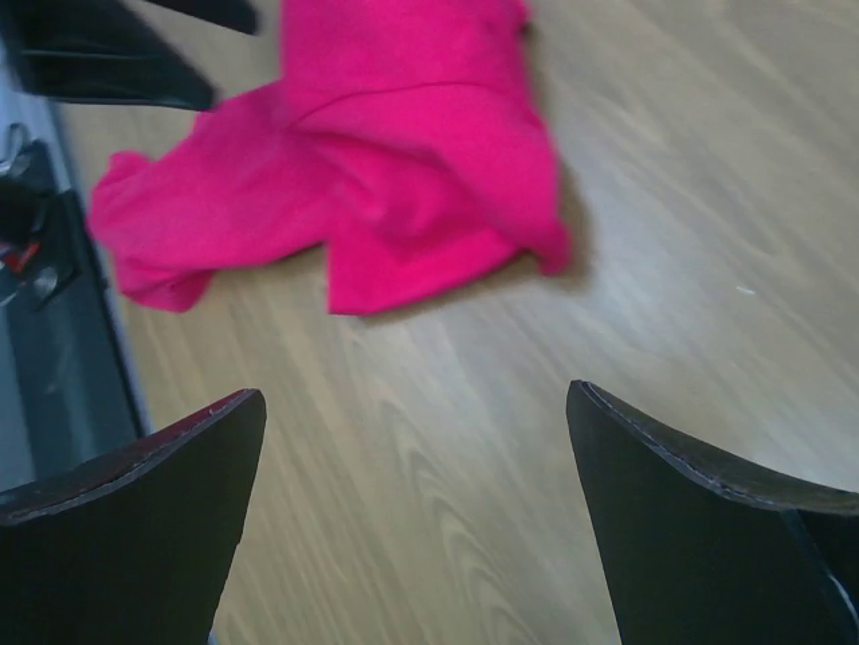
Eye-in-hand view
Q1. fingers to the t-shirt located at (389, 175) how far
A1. My estimate: 165 mm.

